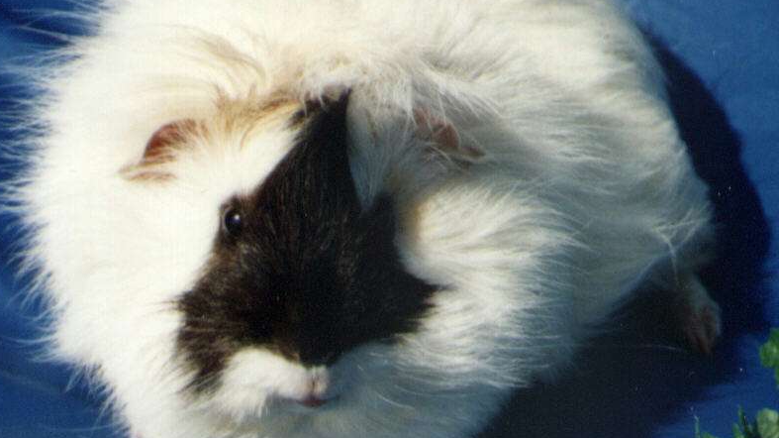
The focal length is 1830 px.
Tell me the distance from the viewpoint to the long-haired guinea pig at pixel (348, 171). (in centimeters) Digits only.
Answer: 46.0
